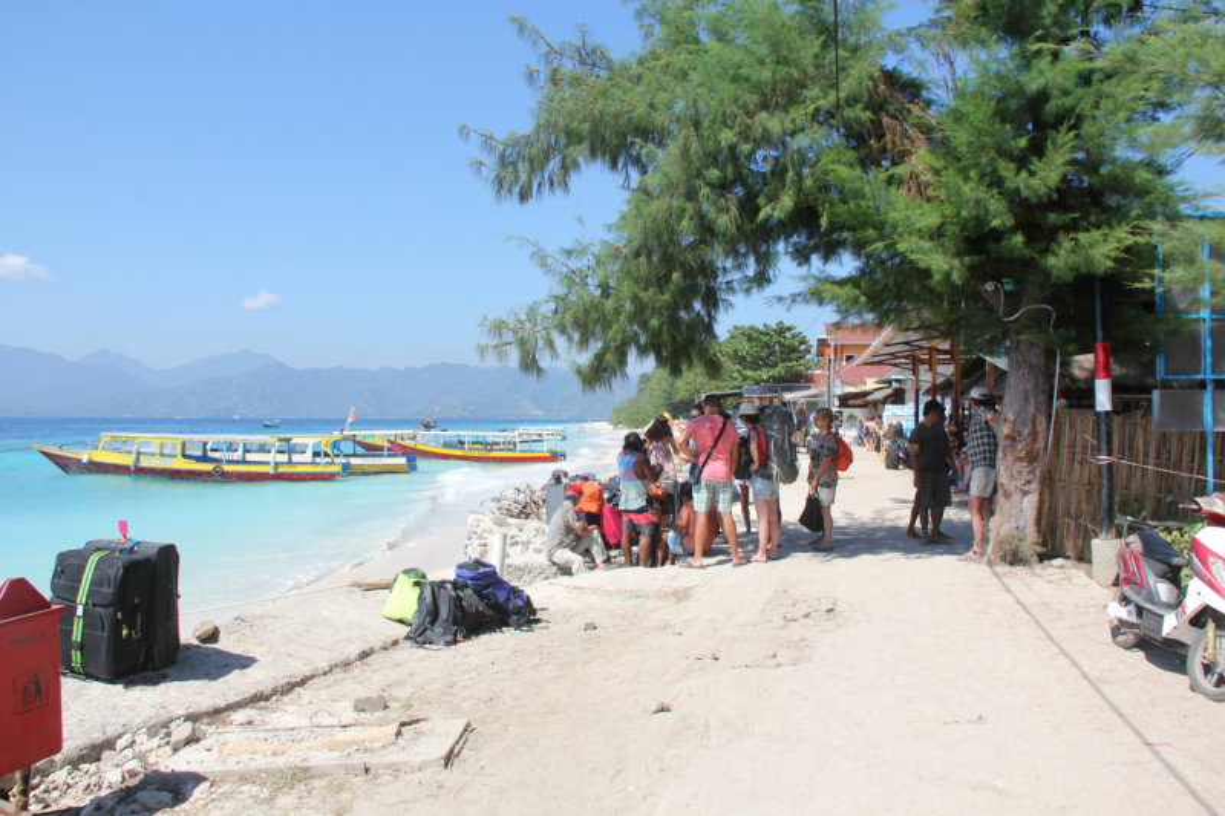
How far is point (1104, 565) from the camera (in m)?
6.098
